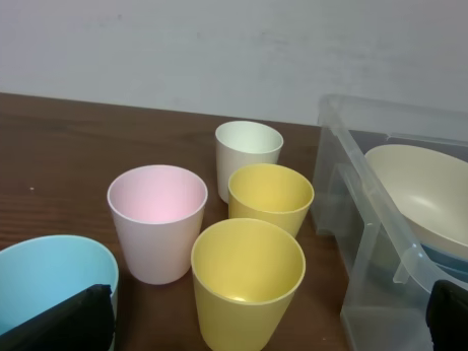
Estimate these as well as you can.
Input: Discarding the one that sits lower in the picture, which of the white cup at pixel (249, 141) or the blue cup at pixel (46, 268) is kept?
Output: The white cup
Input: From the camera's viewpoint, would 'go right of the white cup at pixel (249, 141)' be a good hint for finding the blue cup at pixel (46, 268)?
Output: No
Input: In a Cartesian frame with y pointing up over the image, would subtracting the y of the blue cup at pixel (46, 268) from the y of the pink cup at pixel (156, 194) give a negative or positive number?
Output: Positive
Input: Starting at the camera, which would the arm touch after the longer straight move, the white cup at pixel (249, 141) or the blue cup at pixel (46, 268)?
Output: The white cup
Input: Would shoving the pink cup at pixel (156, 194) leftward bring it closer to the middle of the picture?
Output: No
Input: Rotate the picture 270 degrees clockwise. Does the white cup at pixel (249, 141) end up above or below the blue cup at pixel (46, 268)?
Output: Above
